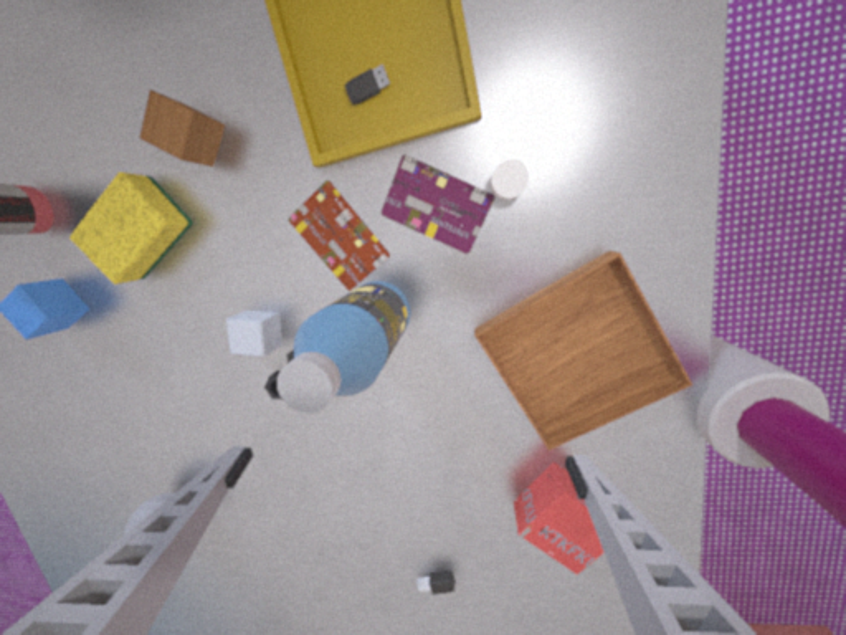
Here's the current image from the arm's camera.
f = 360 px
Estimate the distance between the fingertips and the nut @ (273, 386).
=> 284 millimeters
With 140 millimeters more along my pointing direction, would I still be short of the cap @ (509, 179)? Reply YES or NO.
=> YES
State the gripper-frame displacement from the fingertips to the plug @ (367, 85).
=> 47 millimeters left, then 147 millimeters up, then 232 millimeters forward
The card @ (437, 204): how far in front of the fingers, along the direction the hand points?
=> 225 millimeters
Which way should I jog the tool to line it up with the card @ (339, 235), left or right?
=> left
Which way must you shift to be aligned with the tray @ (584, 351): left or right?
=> right
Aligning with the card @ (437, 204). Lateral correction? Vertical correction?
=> 9 millimeters right, then 59 millimeters up
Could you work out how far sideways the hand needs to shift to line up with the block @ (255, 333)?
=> 154 millimeters left
